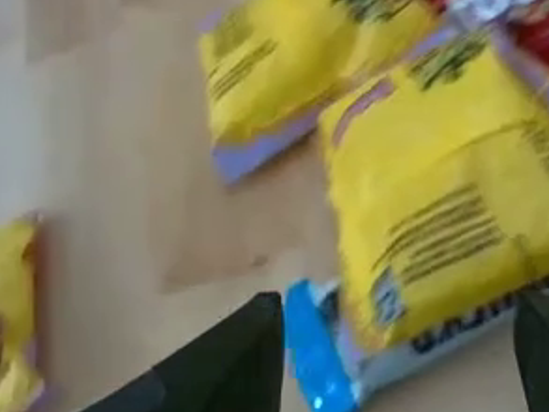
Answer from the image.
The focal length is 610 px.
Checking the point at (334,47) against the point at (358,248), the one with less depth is the point at (358,248).
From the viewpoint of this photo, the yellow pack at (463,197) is 4.9 inches away.
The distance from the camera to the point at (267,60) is 7.1 inches.
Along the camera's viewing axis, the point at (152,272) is 7.2 inches out.
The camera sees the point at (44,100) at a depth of 9.5 inches.
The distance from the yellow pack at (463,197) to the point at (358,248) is 1.1 inches.
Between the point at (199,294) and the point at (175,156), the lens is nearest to the point at (199,294).
